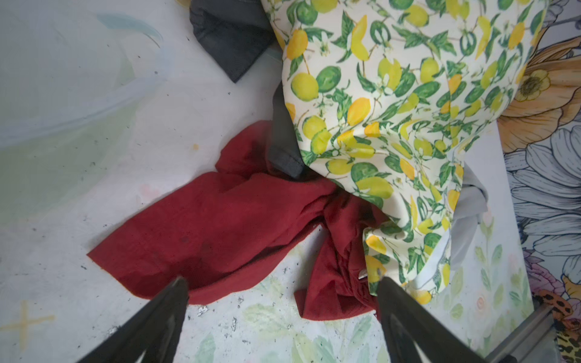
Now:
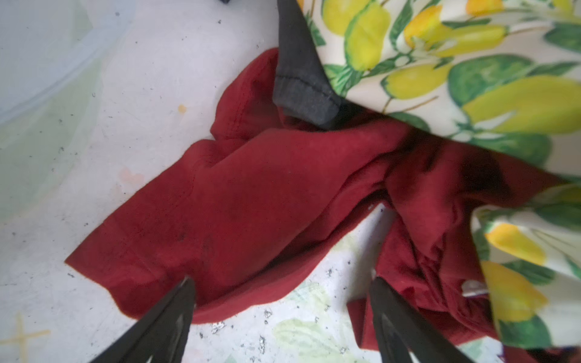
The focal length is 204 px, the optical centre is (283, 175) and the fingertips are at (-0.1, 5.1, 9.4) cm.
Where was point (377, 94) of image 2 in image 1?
[324, 169]
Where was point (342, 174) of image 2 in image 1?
[301, 205]
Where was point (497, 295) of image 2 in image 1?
[369, 271]
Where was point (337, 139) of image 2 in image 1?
[302, 186]
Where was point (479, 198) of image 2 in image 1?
[365, 223]
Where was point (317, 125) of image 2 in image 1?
[292, 177]
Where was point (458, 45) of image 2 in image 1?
[357, 152]
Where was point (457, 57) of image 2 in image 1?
[356, 159]
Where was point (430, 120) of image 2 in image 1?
[344, 185]
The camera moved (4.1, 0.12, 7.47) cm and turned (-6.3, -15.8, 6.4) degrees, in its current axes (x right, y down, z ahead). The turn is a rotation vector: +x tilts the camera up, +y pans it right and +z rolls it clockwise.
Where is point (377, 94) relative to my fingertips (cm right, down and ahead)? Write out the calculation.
In image 1: (324, 169)
Lens distortion: small, but non-square pixels can throw off triangulation
Depth ≈ 8.5 cm
Right of the camera ≈ 4.0 cm
Down from the camera ≈ -3.1 cm
Offset = (right, down, depth) − fingertips = (4.0, -3.1, 8.5) − (-0.1, 5.1, 9.4) = (4.1, -8.2, -0.9) cm
Between the fingers? no
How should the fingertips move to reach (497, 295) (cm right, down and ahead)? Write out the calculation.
In image 1: (369, 271)
Lens distortion: small, but non-square pixels can throw off triangulation
Depth ≈ 9.1 cm
Right of the camera ≈ 9.6 cm
Down from the camera ≈ 5.0 cm
Offset = (right, down, depth) − fingertips = (9.6, 5.0, 9.1) − (-0.1, 5.1, 9.4) = (9.7, -0.1, -0.3) cm
Between the fingers? no
